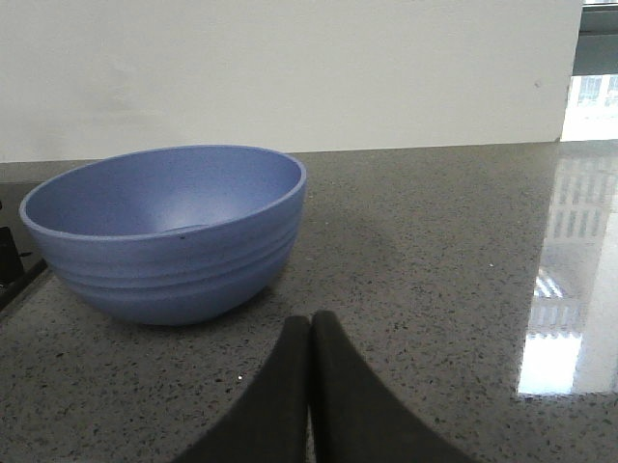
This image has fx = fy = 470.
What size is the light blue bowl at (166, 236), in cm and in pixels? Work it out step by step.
True span ≈ 12.2 cm
Edge pixels: (33, 235), (295, 235)
Span in the image = 295 - 33 = 262 px
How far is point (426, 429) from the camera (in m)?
0.068
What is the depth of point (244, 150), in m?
0.333
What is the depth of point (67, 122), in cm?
56.5
